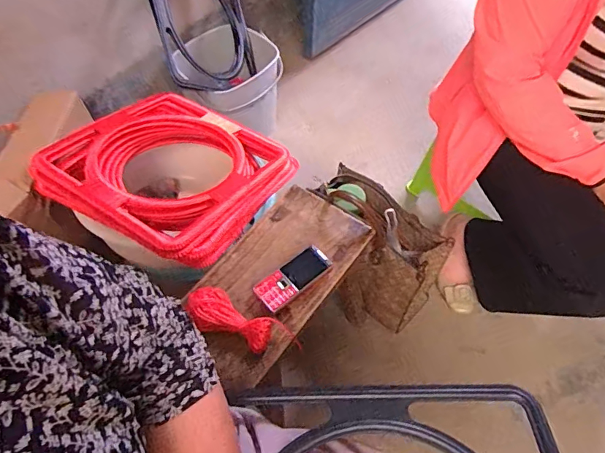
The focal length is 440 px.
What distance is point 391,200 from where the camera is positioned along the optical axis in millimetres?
919

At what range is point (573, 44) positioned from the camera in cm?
63.6

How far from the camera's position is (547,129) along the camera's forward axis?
0.70m

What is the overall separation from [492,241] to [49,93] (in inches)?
38.96

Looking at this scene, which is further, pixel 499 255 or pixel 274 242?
pixel 499 255

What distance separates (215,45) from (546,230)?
0.98 m

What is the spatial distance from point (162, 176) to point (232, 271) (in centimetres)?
43.0

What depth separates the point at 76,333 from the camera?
26.4cm

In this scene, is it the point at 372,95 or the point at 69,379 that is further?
the point at 372,95

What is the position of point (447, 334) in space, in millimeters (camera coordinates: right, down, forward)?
(322, 240, 985)

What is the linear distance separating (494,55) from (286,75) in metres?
1.01

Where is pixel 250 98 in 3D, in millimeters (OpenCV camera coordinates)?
(-134, -331, 1140)

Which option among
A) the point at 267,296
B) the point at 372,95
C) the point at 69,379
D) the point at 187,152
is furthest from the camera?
the point at 372,95

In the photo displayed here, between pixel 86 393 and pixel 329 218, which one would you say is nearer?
pixel 86 393

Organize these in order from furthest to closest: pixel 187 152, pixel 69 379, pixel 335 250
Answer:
pixel 187 152 > pixel 335 250 > pixel 69 379

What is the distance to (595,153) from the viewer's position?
26.60 inches

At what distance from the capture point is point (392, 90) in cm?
165.7

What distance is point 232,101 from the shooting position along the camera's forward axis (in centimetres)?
111.5

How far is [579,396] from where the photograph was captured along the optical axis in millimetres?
908

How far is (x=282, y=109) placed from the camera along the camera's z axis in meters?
1.42

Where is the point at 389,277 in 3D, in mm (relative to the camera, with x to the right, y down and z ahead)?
(167, 99, 856)

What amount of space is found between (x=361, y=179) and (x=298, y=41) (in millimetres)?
847

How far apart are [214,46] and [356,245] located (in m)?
0.82
